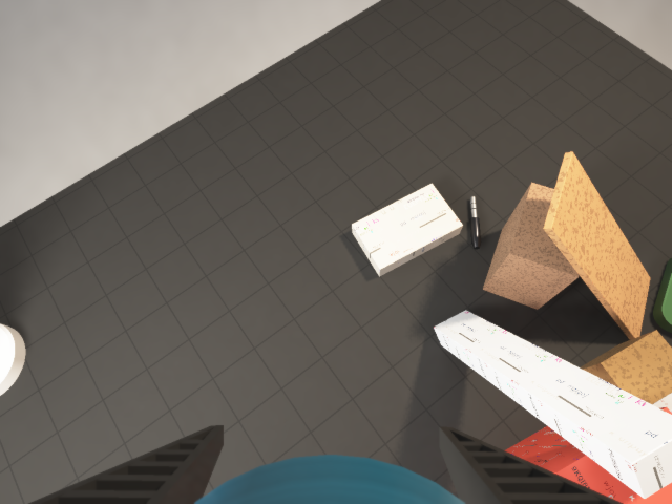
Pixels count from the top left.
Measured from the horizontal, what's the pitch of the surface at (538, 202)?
Approximately 0°

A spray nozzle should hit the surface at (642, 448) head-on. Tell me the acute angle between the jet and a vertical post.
Approximately 56°

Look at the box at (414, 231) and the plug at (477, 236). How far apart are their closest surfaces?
Approximately 1.3 centimeters

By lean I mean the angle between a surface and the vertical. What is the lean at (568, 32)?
Approximately 90°

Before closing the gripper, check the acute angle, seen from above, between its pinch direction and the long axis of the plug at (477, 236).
Approximately 87°

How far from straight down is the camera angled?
Approximately 23°

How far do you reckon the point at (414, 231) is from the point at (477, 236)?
Approximately 7.6 centimeters

